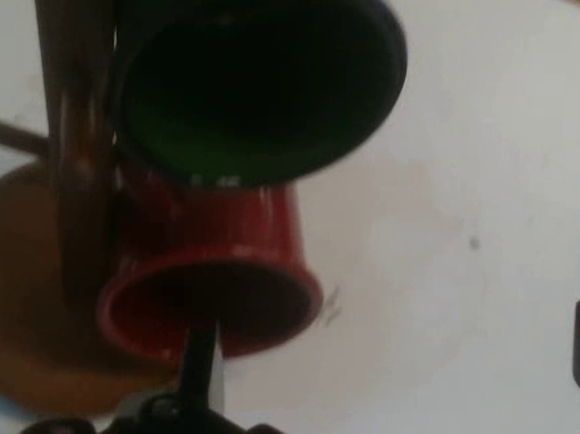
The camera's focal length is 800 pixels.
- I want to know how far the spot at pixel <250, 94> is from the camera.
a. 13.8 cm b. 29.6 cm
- b. 29.6 cm
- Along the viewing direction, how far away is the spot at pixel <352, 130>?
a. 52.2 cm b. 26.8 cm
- b. 26.8 cm
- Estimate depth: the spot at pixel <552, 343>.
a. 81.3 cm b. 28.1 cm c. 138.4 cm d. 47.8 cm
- d. 47.8 cm
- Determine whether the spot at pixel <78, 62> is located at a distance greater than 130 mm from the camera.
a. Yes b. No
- a. Yes
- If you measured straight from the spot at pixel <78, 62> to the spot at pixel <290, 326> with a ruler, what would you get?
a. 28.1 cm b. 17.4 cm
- b. 17.4 cm
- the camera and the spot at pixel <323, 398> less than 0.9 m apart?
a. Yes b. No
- a. Yes
